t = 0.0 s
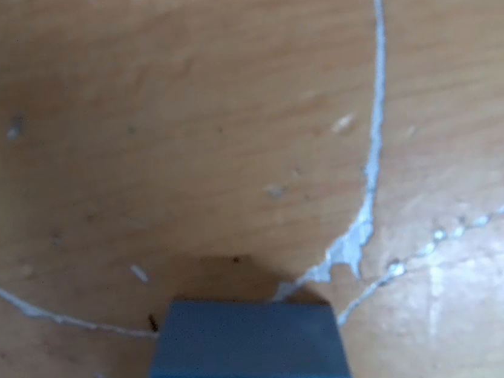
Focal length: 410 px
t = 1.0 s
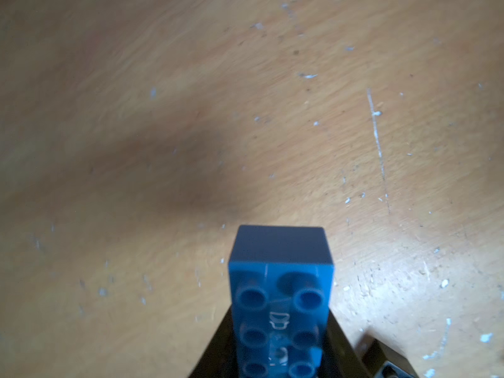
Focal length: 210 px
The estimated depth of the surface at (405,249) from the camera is 149 millimetres.
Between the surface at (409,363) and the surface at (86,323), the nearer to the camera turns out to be the surface at (409,363).
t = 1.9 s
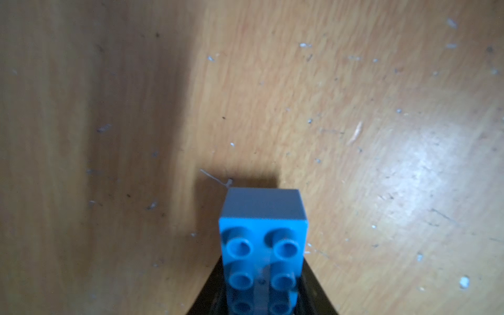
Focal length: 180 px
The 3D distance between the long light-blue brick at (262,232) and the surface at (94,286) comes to 165 millimetres.
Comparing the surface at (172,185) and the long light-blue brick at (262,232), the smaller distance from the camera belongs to the long light-blue brick at (262,232).
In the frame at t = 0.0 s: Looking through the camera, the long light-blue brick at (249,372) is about 61 millimetres away.
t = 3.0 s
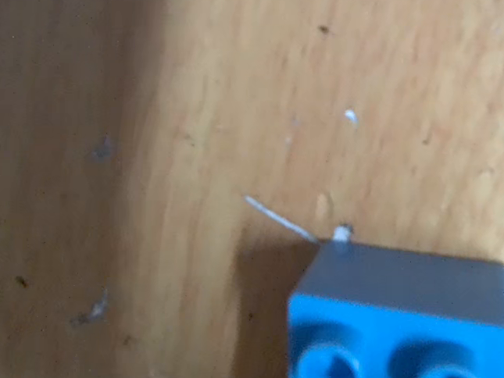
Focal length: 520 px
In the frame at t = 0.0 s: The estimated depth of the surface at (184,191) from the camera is 71 millimetres.
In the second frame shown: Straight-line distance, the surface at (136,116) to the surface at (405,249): 222 millimetres.
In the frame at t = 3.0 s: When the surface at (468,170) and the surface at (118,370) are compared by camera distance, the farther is the surface at (118,370).
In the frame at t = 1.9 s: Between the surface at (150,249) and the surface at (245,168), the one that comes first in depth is the surface at (245,168).
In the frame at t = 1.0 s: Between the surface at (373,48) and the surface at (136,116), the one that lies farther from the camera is the surface at (136,116).
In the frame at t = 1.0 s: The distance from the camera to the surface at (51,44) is 171 millimetres.
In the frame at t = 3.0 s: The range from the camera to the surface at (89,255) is 111 millimetres.
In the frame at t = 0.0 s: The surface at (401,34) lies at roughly 64 millimetres from the camera.
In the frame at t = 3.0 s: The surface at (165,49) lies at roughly 92 millimetres from the camera.
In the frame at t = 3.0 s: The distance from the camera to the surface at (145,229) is 104 millimetres.
